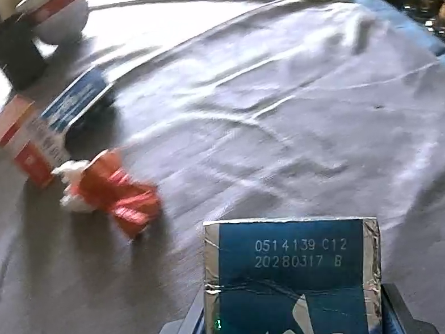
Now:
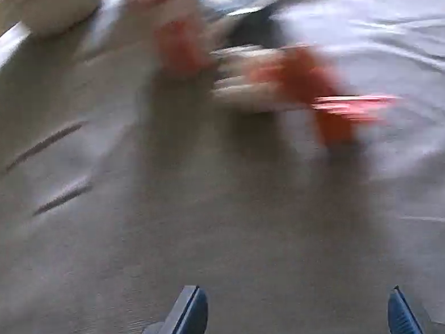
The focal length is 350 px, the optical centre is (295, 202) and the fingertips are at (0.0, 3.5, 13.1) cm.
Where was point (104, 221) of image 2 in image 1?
[9, 314]
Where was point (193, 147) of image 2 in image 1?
[55, 247]
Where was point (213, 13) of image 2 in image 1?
[59, 123]
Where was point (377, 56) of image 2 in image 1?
[186, 127]
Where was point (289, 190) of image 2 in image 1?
[114, 273]
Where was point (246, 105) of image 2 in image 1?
[80, 209]
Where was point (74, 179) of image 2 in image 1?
out of view
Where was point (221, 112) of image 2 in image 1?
[69, 214]
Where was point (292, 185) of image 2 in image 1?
[115, 269]
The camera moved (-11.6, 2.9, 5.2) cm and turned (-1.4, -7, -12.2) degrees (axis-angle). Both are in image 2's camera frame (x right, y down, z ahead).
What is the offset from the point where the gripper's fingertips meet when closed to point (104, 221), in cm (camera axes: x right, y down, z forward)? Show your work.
Match in image 1: (9, 314)
Lens distortion: too large to triangulate
Depth by eye ≈ 19.8 cm
Right of the camera ≈ -12.1 cm
Down from the camera ≈ 1.2 cm
From the fingertips = (right, down, depth) − fingertips = (-12.1, 1.2, 19.8) − (0.0, 3.5, 13.1) = (-12.1, -2.3, 6.7) cm
Would the fingertips close on that exact spot? no
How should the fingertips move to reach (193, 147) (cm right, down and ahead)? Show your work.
Match in image 1: (55, 247)
Lens distortion: too large to triangulate
Depth by eye ≈ 22.6 cm
Right of the camera ≈ -6.9 cm
Down from the camera ≈ -3.6 cm
From the fingertips = (right, down, depth) − fingertips = (-6.9, -3.6, 22.6) − (0.0, 3.5, 13.1) = (-6.9, -7.1, 9.5) cm
Would the fingertips close on that exact spot? no
